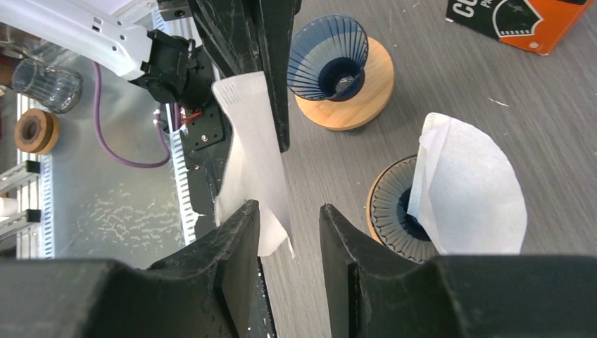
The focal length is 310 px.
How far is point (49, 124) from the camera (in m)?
0.662
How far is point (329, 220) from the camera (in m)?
0.116
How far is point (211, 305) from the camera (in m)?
0.066
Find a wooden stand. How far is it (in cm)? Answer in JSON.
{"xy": [345, 115], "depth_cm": 35.4}
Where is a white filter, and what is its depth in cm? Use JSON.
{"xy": [467, 207], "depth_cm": 24.2}
